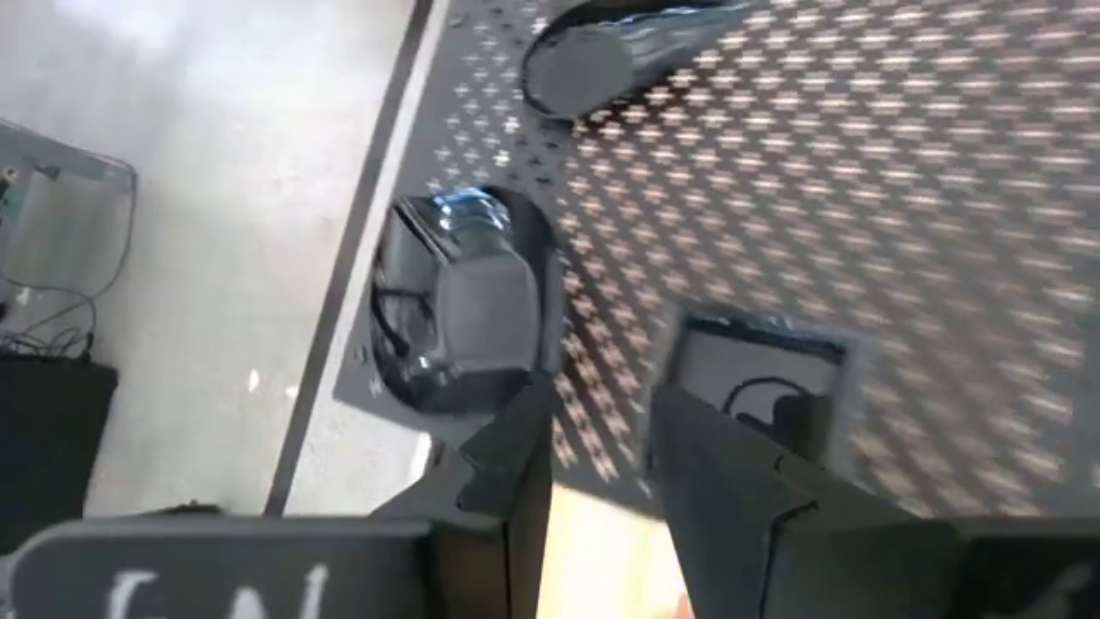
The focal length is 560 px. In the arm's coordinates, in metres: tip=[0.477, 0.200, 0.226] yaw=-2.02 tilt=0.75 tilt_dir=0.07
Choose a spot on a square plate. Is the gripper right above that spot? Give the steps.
Square plate: at (755, 372)
Going straight down, the gripper lands at: (692, 437)
Gap right in the image ≈ 0.022 m
Gap up in the image ≈ 0.019 m
Image right, in the arm's axes = (cos(yaw), sin(yaw)) = (cos(-2.02), sin(-2.02)) = (-0.434, -0.901)
Image up, in the arm's axes = (-sin(yaw), cos(yaw)) = (0.901, -0.434)
Move = gap right * image right + gap up * image up = 0.022 * (-0.434, -0.901) + 0.019 * (0.901, -0.434) = (0.008, -0.028) m
Goal = tip + move = (0.477, 0.200) + (0.008, -0.028) = (0.485, 0.172) m
Length of the move = sqrt(0.008^2 + (-0.028)^2) = 0.029 m
Lined up (within 0.02 m)? 0.029 >= 0.02, so no
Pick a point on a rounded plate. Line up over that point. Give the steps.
Rounded plate: at (464, 301)
Going straight down, the gripper lands at: (692, 437)
Gap right in the image ≈ -0.070 m
Gap up in the image ≈ 0.047 m
Image right, in the arm's axes = (cos(yaw), sin(yaw)) = (cos(-2.02), sin(-2.02)) = (-0.434, -0.901)
Image up, in the arm's axes = (-sin(yaw), cos(yaw)) = (0.901, -0.434)
Move = gap right * image right + gap up * image up = -0.070 * (-0.434, -0.901) + 0.047 * (0.901, -0.434) = (0.073, 0.043) m
Goal = tip + move = (0.477, 0.200) + (0.073, 0.043) = (0.550, 0.243) m
Length of the move = sqrt(0.073^2 + 0.043^2) = 0.085 m
Lined up before the move (within 0.02 m)? 0.085 >= 0.02, so no
